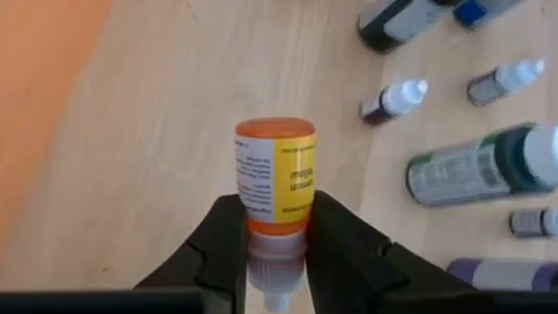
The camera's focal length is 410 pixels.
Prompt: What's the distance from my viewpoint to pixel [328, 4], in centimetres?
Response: roughly 27.6 cm

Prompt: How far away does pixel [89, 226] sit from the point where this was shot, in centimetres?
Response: roughly 19.2 cm

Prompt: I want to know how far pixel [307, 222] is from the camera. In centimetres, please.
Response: roughly 9.3 cm

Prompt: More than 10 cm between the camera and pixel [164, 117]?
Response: yes

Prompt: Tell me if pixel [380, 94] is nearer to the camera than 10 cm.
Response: no

